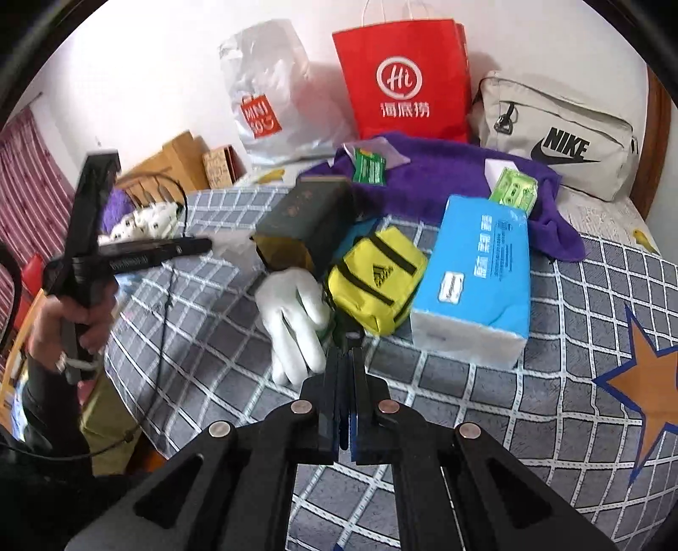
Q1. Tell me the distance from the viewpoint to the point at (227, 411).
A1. From where the picture was taken, the point at (227, 411) is about 0.205 metres away.

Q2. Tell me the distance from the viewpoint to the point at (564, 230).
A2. From where the picture was taken, the point at (564, 230) is about 0.215 metres away.

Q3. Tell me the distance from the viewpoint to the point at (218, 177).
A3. From where the picture was taken, the point at (218, 177) is about 0.856 metres away.

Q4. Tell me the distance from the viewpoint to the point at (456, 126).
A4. From where the picture was taken, the point at (456, 126) is about 0.373 metres away.

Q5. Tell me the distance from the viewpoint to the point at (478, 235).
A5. From where the picture was taken, the point at (478, 235) is about 0.199 metres away.

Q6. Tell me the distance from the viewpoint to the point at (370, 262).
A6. From where the picture was taken, the point at (370, 262) is about 0.241 metres away.

